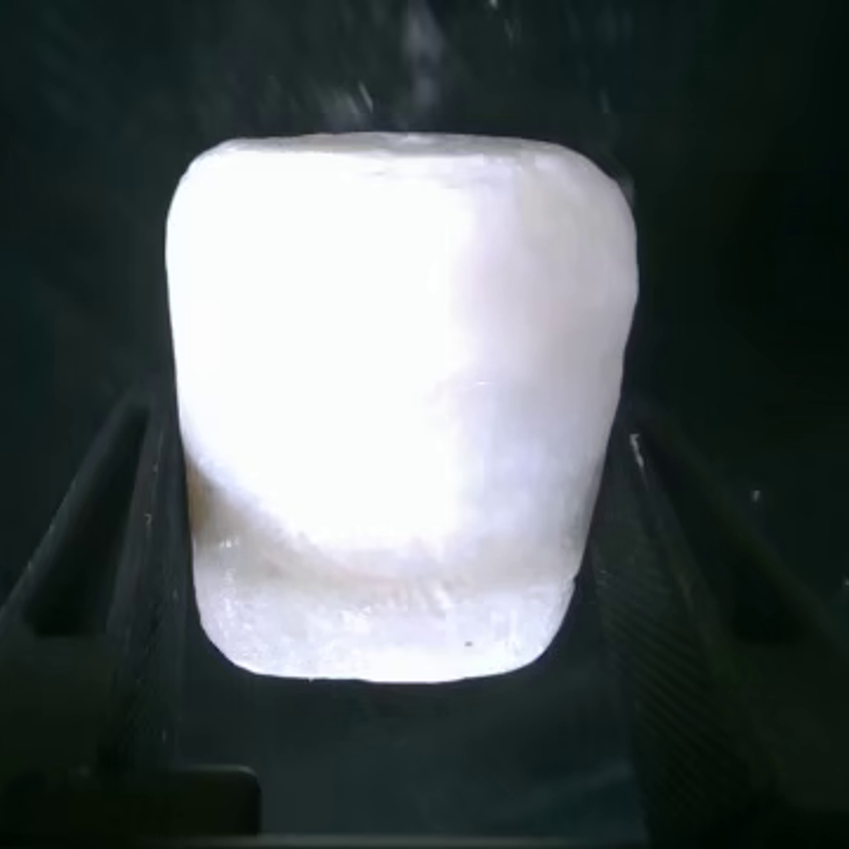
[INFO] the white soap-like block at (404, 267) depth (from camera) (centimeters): 10.0
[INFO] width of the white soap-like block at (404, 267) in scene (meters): 0.064
